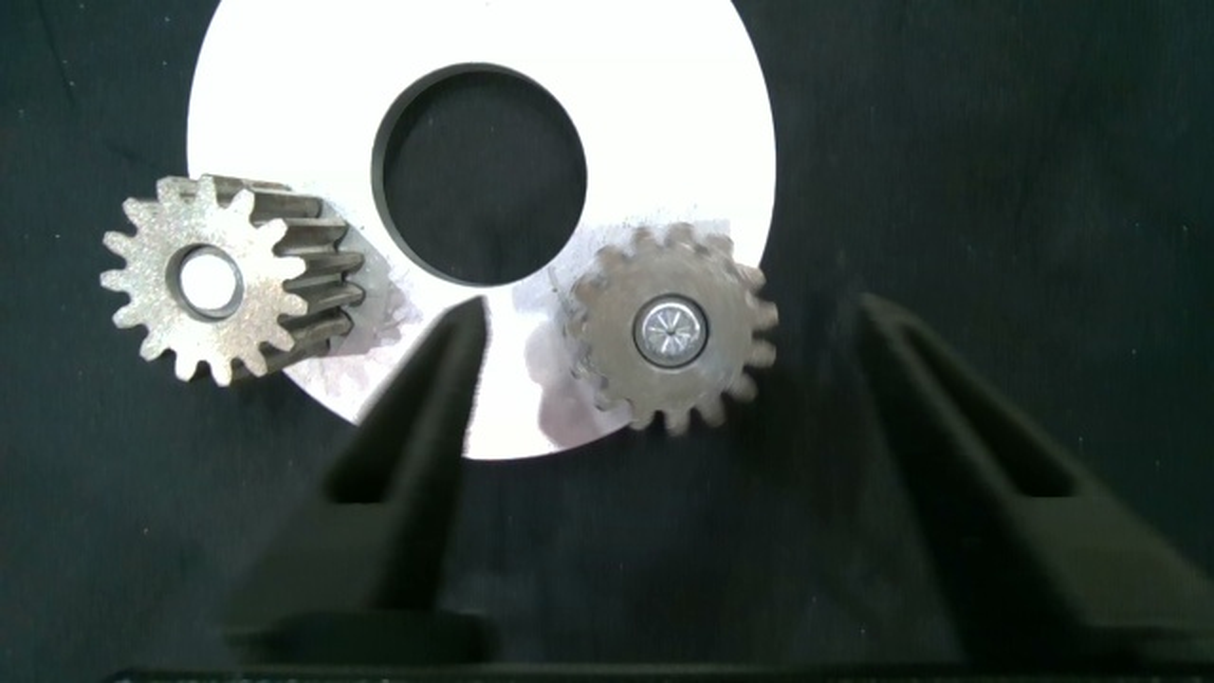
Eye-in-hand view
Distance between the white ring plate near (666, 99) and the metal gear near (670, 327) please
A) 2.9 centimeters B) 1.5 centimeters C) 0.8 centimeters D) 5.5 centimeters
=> D
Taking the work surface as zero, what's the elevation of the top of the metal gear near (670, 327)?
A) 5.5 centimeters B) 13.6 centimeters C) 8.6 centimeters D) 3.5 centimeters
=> D
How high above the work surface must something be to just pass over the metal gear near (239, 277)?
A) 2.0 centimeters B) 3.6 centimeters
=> B
